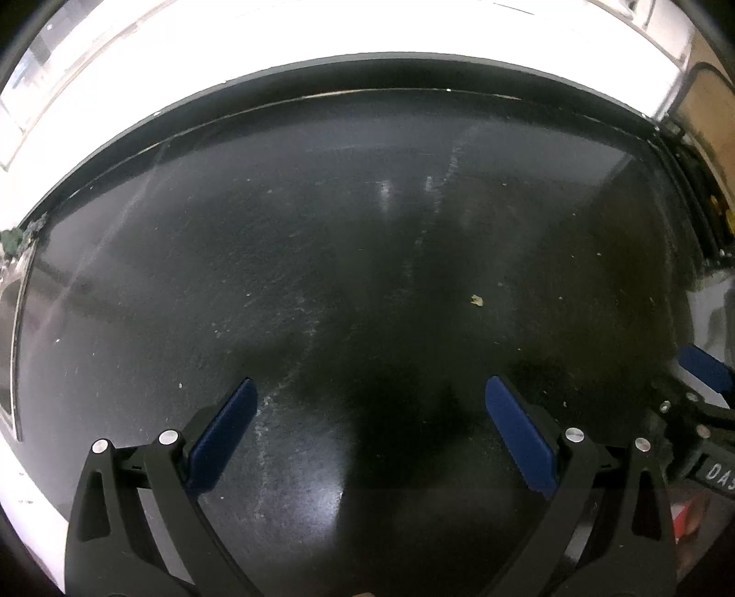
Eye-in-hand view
Given the point at (353, 493) and the point at (195, 343), return the one farther from the camera. Format: JSON

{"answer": "point at (195, 343)"}

How far back from the lens is the small pale crumb located at (477, 301)? (in cm) Format: JSON

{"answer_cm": 15.8}

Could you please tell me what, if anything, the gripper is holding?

The gripper isn't holding anything; its jaws are open and empty.

Camera-to-black stone countertop located at (348, 239) range? (in cm) Format: JSON

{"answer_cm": 17.5}

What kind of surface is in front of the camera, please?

A dark, shiny countertop with pale veins

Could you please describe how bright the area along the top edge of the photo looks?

It is very bright and looks overexposed, with little detail visible.

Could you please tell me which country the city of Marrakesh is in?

Morocco

